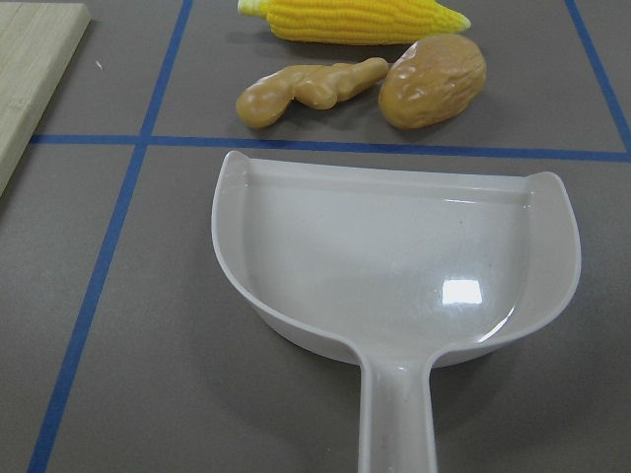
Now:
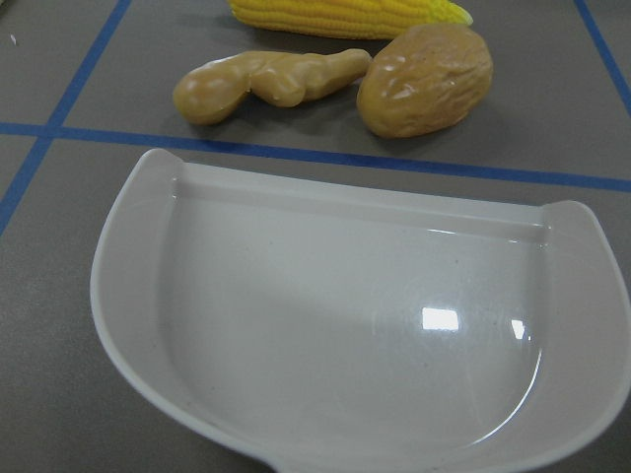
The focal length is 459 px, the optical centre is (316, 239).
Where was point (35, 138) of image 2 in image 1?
[133, 146]
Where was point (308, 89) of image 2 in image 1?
[339, 94]
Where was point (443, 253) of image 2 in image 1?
[450, 217]
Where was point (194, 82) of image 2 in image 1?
[252, 96]
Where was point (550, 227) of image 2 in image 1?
[532, 192]
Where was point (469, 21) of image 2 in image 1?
[468, 24]
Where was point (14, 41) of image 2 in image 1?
[100, 67]
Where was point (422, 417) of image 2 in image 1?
[438, 331]
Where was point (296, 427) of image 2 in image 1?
[350, 340]
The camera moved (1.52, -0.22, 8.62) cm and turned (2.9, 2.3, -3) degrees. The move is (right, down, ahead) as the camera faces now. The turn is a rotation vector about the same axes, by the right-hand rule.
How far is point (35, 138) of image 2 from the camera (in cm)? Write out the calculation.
In image 1: (133, 146)
Lens distortion: small
With the camera's turn undone = (133, 146) rotated by (-2.9, -2.3, 3) degrees = (118, 159)
Parallax in x = 118 - 35 = 83 px
Pixels from centre = 118 - 316 = -198 px
Depth = (focal length × move right - pixels from centre × move ahead) / parallax = (459 × 1.52 - (-198) × 8.62) / 83 = (697.68 - (-1706.76)) / 83 = 2404.44 / 83 = 29.0 cm
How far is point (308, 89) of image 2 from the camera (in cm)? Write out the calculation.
In image 1: (339, 94)
Lens distortion: small
With the camera's turn undone = (339, 94) rotated by (-2.9, -2.3, 3) degrees = (327, 120)
Parallax in y = 120 - 89 = 31 px
Pixels from centre = 120 - 239 = -119 px
Depth = (focal length × move down - pixels from centre × move ahead) / parallax = (459 × (-0.22) - (-119) × 8.62) / 31 = (-100.98 - (-1025.78)) / 31 = 924.8 / 31 = 29.8 cm
